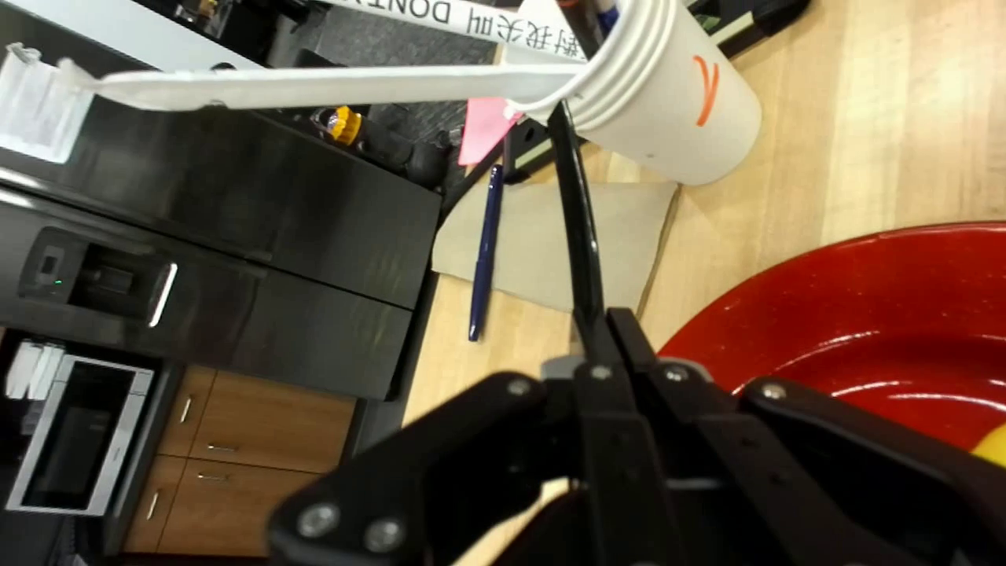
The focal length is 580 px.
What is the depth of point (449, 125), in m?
3.094
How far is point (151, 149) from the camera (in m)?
1.980
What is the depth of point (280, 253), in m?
2.220
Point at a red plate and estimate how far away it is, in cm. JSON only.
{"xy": [868, 321], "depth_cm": 19.2}
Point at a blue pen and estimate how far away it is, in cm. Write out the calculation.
Pixel: (493, 199)
Opposite edges: (475, 340), (497, 164)
Apparent span = sqrt((497 - 475)^2 + (340 - 164)^2) = 177 px
Actual span ≈ 14.1 cm
Distance from the camera = focal length * actual span / apparent span = 580 * 14.1 / 177 = 46.2 cm
